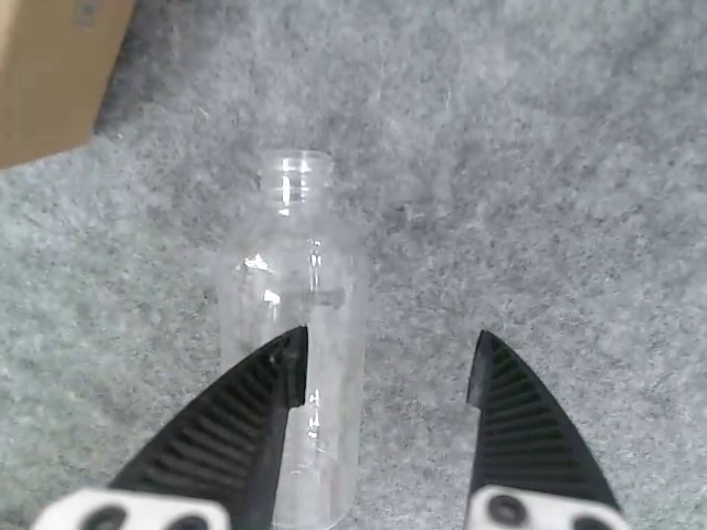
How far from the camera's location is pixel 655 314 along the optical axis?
0.578ft

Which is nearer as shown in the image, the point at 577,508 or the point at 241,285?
the point at 577,508

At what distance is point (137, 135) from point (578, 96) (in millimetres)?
131

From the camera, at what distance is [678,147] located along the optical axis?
0.512 feet

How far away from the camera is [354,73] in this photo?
0.472 ft

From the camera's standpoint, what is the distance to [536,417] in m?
0.099

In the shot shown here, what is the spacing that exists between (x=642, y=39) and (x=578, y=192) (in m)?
0.047

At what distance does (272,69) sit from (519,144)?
0.253ft

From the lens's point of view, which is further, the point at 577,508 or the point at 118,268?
the point at 118,268

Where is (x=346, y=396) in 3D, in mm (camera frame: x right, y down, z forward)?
(-6, 47, 179)

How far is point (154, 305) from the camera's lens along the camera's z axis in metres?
0.165

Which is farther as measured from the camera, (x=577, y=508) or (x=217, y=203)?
(x=217, y=203)

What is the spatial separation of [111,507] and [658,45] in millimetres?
174

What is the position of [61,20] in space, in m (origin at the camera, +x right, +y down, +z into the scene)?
(-0.062, -0.051, 0.103)

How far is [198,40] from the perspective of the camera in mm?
139

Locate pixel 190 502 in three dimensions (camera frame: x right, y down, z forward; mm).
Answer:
(-26, 36, 76)

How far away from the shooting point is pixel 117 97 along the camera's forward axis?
0.470 ft

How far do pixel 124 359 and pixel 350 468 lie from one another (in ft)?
0.303

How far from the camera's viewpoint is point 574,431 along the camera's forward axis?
0.095 m

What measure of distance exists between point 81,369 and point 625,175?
0.192 metres

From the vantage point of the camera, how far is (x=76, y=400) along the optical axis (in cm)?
17.6
